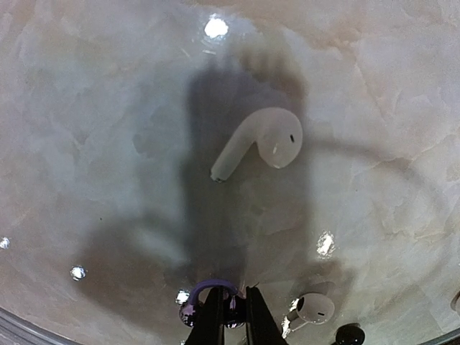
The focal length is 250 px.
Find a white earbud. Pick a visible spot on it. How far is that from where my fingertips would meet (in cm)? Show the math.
Where the fingertips would meet: at (233, 297), depth ≈ 9.3 cm
White earbud: at (274, 129), depth ≈ 7.7 cm
Forward = object depth - fingertip depth = 7.7 - 9.3 = -1.6 cm
Right of the fingertips ≈ 1.3 cm
Down from the fingertips ≈ -6.6 cm
Straight-line distance = √(forward² + right² + down²) = √((-1.6)² + 1.3² + (-6.6)²) = 6.9 cm
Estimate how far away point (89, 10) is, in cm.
6.0
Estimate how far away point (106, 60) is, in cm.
6.8
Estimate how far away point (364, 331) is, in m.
0.126
